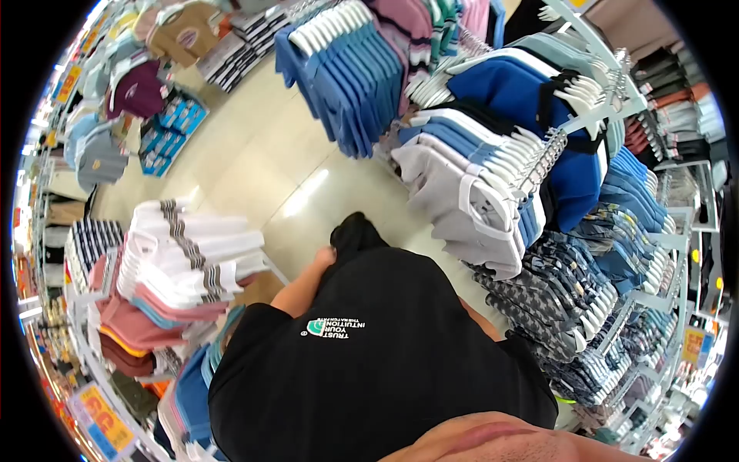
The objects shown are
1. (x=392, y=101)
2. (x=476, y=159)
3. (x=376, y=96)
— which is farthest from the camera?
(x=392, y=101)

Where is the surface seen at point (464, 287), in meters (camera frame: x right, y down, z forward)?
(0.576, 0.306, 1.444)

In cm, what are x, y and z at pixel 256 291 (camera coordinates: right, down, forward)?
(-91.4, 38.4, 161.5)

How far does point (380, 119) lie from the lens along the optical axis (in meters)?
0.688

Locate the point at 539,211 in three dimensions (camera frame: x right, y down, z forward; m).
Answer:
(0.428, -0.077, 0.511)

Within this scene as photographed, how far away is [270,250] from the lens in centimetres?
158.4

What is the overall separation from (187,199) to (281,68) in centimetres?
158.0

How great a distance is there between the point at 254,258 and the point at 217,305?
491mm

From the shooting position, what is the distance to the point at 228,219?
133.4 centimetres

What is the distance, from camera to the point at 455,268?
1.415m

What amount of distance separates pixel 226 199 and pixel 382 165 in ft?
4.025

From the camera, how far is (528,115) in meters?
0.412

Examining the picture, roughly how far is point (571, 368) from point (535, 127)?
93.0 cm

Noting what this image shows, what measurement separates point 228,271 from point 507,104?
1.067 metres

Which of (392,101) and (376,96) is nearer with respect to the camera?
(376,96)

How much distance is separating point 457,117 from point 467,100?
113mm

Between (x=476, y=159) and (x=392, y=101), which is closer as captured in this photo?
(x=476, y=159)

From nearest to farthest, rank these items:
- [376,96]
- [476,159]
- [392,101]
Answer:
[476,159]
[376,96]
[392,101]

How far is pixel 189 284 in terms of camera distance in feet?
1.892

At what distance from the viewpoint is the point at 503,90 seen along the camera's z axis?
16.75 inches

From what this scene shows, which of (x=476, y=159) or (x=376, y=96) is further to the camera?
(x=376, y=96)

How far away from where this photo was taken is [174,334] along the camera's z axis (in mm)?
655

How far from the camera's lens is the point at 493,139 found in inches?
18.17
